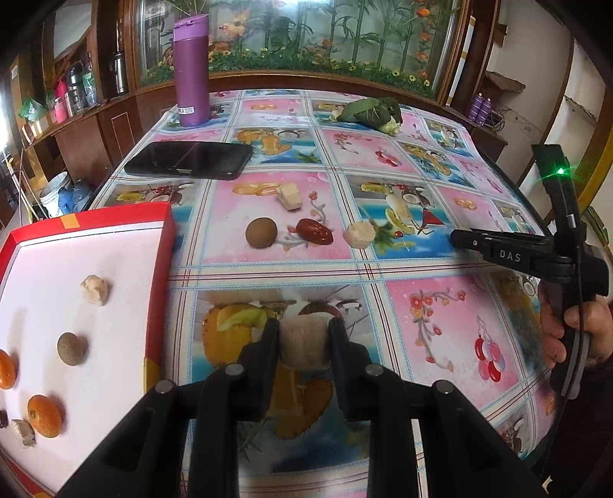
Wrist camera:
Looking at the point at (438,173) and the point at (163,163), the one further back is the point at (438,173).
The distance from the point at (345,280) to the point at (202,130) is 35cm.
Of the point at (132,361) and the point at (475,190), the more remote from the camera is the point at (475,190).
